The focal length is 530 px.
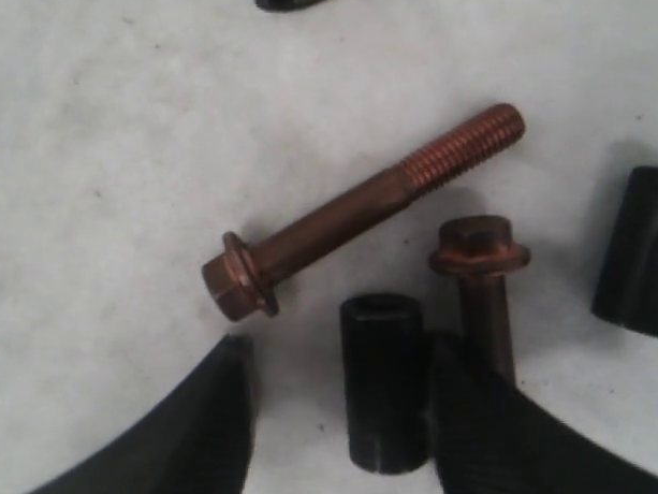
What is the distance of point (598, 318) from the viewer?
121 mm

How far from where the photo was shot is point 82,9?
108mm

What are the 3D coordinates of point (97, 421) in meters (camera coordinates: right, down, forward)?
(-0.052, 0.039, 0.123)

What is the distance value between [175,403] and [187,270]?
0.037 m

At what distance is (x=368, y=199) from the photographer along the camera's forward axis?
108 mm

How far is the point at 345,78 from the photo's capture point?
111 mm

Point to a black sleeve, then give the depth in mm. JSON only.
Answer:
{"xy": [385, 380], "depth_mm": 106}

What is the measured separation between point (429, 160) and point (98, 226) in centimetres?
7.2

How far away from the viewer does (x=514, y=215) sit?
0.383ft

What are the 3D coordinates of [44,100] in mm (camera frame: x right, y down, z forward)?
(-59, -31, 111)

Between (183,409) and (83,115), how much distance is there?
2.60 inches

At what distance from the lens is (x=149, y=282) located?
0.387ft

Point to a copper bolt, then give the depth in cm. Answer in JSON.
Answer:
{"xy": [364, 207], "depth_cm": 10.8}

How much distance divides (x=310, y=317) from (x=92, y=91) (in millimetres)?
67

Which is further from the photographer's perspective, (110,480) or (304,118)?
(304,118)

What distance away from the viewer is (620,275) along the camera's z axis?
0.109 m

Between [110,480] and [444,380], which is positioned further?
[444,380]

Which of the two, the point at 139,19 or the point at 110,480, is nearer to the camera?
the point at 110,480

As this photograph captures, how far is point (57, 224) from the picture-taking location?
0.115 meters
